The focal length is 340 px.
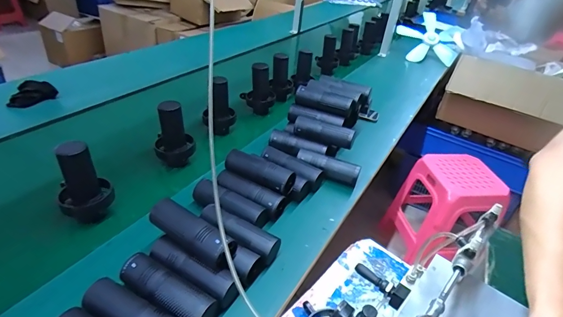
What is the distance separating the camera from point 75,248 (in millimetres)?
724

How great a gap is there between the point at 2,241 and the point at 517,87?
1.847m

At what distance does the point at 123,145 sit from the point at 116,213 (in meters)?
0.204

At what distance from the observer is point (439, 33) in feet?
6.389

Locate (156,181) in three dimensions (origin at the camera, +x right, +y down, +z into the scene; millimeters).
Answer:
(-314, 57, 856)

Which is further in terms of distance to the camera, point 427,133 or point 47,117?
point 427,133

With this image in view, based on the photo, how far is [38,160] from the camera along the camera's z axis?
1.042 m

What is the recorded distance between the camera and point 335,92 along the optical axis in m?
1.026

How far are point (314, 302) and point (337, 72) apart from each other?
1220mm

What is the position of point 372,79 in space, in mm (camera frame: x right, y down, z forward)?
(439, -381, 1651)

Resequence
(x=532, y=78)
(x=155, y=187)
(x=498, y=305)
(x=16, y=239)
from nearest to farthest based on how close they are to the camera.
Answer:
(x=498, y=305) < (x=16, y=239) < (x=155, y=187) < (x=532, y=78)

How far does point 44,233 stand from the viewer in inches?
27.54

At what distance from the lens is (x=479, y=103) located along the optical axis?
63.74 inches

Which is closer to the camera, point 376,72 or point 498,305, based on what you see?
point 498,305

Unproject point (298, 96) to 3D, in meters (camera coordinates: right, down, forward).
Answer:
(0.051, -0.182, 1.002)

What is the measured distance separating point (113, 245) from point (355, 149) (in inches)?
27.76

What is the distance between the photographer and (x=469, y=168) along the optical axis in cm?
153.5

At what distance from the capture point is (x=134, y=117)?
1235mm

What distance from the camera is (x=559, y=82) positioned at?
1432 mm

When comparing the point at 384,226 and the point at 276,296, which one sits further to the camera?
the point at 384,226

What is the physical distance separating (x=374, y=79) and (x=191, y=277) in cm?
137.4

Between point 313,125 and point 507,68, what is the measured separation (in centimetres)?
109.4

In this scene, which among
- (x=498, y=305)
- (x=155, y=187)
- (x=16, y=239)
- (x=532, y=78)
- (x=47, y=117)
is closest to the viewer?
(x=498, y=305)
